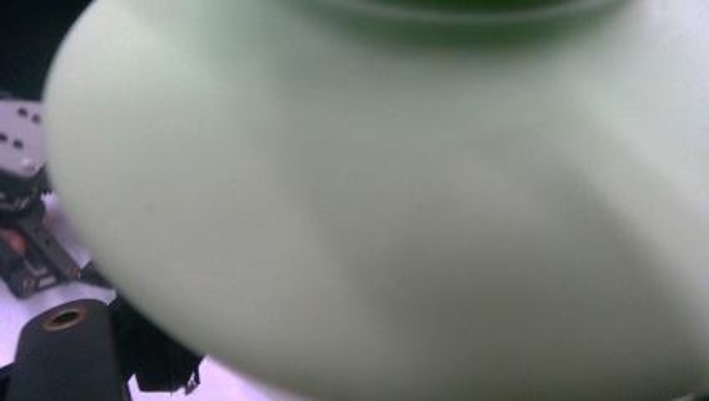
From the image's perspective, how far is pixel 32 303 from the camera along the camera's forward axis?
0.277 meters

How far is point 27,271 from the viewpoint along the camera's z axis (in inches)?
9.26

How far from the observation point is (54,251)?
0.799 feet

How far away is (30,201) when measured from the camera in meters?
0.244

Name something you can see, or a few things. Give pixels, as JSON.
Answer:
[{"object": "green bottle", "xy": [402, 201]}]

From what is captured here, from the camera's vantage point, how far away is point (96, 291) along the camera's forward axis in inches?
10.34

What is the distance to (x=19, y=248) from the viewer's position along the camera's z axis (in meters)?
0.235
